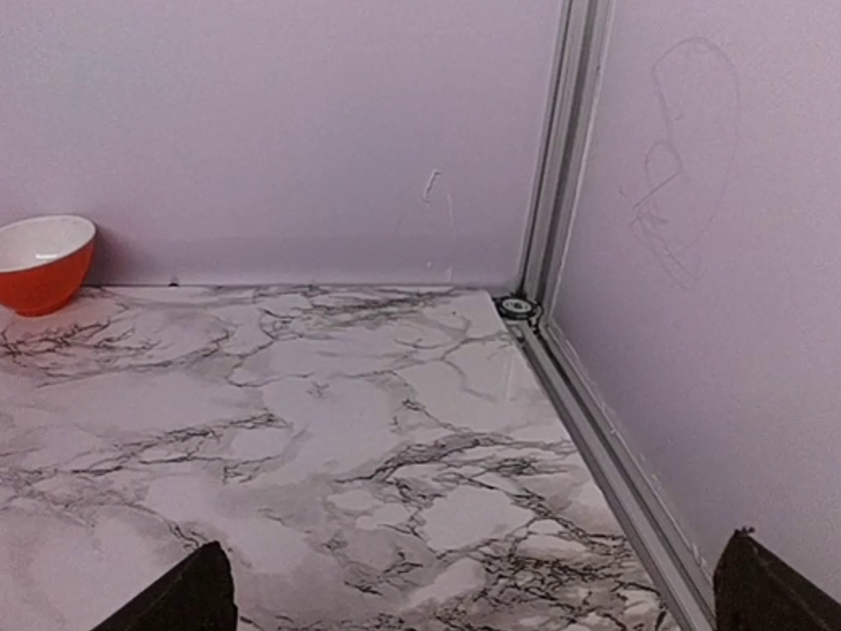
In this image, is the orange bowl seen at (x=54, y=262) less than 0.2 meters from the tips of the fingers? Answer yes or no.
No
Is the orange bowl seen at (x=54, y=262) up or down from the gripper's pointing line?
Down
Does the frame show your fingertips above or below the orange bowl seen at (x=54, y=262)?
Below
